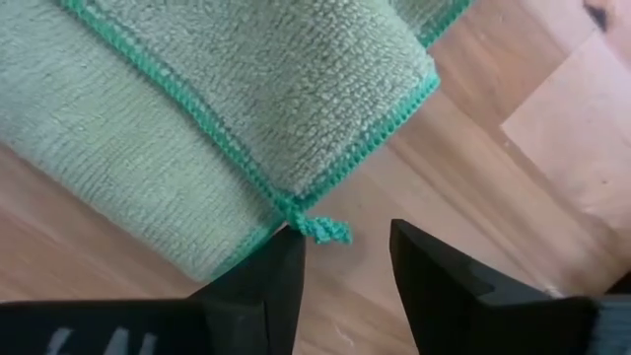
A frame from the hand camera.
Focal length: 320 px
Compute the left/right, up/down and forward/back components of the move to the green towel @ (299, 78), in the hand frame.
left 16 millimetres, then up 51 millimetres, then back 9 millimetres

